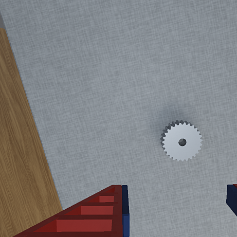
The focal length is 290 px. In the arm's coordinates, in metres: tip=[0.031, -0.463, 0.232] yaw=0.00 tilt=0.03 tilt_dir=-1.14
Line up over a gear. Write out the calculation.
Gear: pixel (182, 146)
Spot straight below the gripper: (135, 104)
Offset right in the picture ≈ 0.059 m
Offset up in the picture ≈ -0.052 m
Picture right, in the arm's axes = (cos(yaw), sin(yaw)) = (cos(0.00), sin(0.00)) = (1.000, 0.000)
Picture up, in the arm's axes = (-sin(yaw), cos(yaw)) = (0.000, 1.000)
Move = offset right × picture right + offset up × picture up = 0.059 × (1.000, 0.000) + (-0.052) × (0.000, 1.000) = (0.059, -0.052) m
Target = tip + move = (0.031, -0.463) + (0.059, -0.052) = (0.090, -0.515) m
Distance to move = √(0.059² + (-0.052)²) = 0.079 m
Lined up already (within 0.02 m)? 0.079 ≥ 0.02, so no
